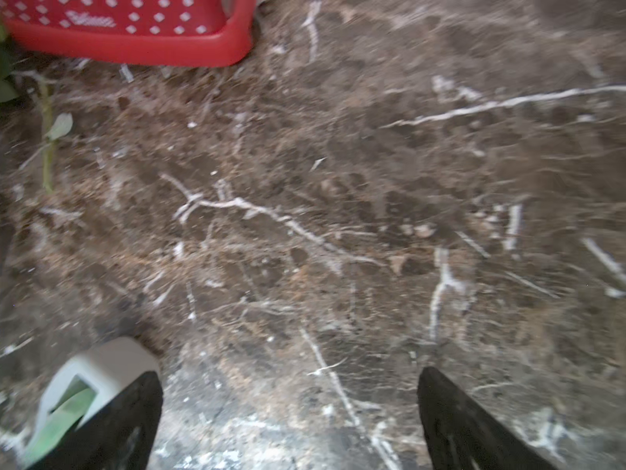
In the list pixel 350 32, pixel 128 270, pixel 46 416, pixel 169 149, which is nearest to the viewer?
pixel 46 416

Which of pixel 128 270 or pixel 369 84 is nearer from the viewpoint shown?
pixel 128 270

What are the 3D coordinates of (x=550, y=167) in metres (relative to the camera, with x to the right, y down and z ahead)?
(0.202, -0.054, 0.246)

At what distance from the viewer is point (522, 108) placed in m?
0.26

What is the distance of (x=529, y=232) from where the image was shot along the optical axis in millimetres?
236

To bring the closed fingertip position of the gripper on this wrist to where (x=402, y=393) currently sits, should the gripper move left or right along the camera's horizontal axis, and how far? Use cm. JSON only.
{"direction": "right", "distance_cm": 7.7}

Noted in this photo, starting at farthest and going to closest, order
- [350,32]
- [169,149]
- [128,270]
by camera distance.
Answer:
[350,32] → [169,149] → [128,270]

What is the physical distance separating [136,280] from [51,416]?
0.10 meters

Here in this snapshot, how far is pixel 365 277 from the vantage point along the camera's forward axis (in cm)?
23.1

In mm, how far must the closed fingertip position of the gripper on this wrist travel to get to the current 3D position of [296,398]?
140

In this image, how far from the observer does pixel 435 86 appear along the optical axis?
10.37 inches

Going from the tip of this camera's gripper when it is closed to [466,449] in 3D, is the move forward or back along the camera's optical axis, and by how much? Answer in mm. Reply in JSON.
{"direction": "back", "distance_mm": 19}

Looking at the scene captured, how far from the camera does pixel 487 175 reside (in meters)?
0.25

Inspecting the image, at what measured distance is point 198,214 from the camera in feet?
0.80

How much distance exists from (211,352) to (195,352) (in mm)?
14

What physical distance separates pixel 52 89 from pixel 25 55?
0.06 meters

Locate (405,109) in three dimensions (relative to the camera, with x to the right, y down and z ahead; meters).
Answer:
(0.087, -0.111, 0.260)

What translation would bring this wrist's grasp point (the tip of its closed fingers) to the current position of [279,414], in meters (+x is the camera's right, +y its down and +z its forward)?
(-0.020, 0.086, 0.117)

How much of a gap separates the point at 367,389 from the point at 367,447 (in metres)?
0.04

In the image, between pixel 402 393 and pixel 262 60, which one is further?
pixel 262 60

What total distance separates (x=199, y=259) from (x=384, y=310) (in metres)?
0.17

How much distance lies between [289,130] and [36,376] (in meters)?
0.32

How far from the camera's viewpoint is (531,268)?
231mm

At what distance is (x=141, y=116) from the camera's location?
264 mm

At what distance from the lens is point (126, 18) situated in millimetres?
218

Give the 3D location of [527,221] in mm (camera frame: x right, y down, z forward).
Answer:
(178, -11, 238)

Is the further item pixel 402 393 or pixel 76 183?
pixel 76 183
